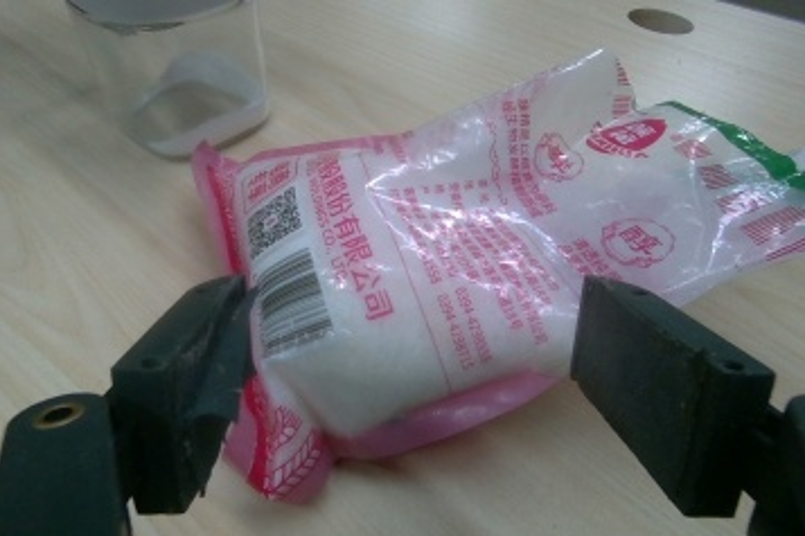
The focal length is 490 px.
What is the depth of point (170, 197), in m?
0.23
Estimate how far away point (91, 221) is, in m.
0.22
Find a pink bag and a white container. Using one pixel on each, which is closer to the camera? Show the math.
Pink bag: at (416, 242), depth ≈ 14.2 cm
White container: at (172, 50), depth ≈ 22.1 cm
Depths: 14.2 < 22.1
Answer: pink bag
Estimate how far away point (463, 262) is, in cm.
14.1
